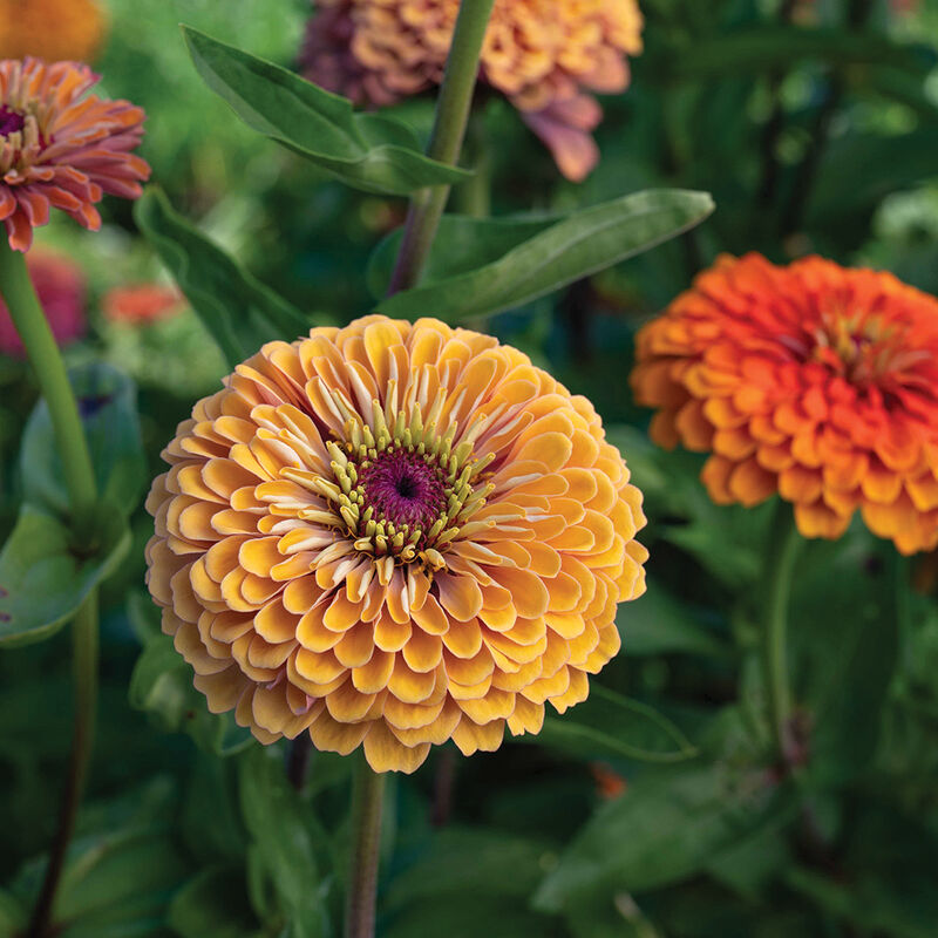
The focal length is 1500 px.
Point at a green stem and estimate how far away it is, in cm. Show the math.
Location: (779, 624)
Edges: (781, 502), (781, 760)
Size in pixels = 760 - 502 = 258 px
Physical size ~ 5.4 cm
Depth = focal length * physical size / size in pixels = 1500 * 5.4 / 258 = 31.4 cm
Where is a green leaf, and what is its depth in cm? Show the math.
Location: (546, 255)
Edges: (378, 311), (711, 201)
Size in pixels = sqrt((711 - 378)**2 + (311 - 201)**2) = 351 px
Physical size ~ 6.4 cm
Depth = focal length * physical size / size in pixels = 1500 * 6.4 / 351 = 27.4 cm
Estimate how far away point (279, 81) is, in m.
0.254
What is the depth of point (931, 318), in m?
0.305
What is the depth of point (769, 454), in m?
0.279
